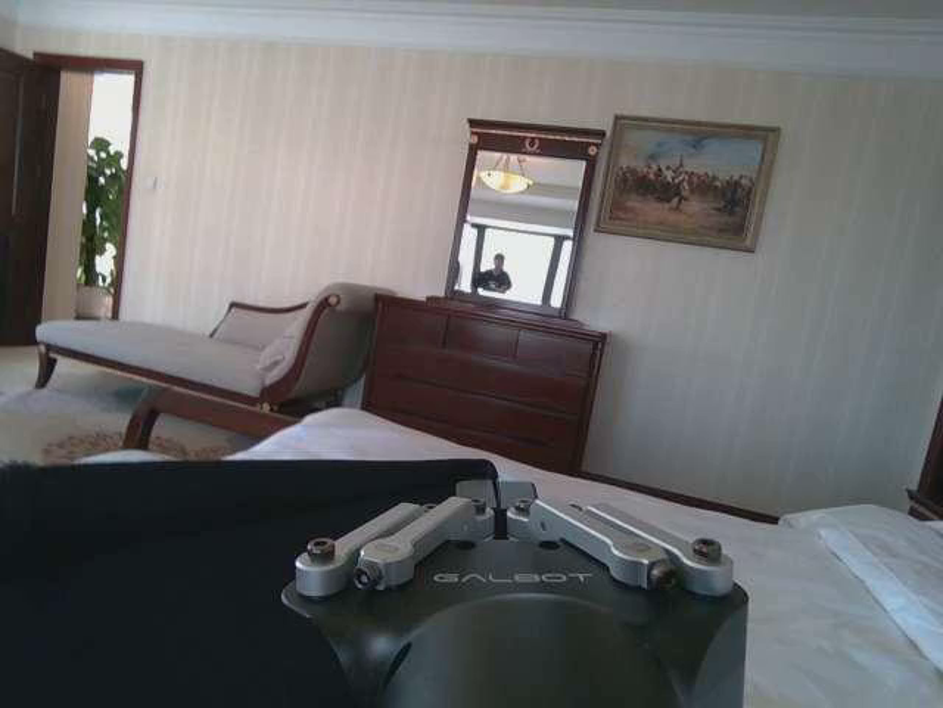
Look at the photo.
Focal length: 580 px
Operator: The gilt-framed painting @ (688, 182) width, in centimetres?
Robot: 80.5 cm, roughly.
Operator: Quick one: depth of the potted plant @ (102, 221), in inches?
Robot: Looks like 179.0 in.
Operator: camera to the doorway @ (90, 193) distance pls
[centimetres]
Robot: It's 456.7 cm away.
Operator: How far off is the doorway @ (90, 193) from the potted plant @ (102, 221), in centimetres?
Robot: About 25.5 cm.
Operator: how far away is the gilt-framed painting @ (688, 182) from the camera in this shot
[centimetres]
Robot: Estimated at 296.8 cm.
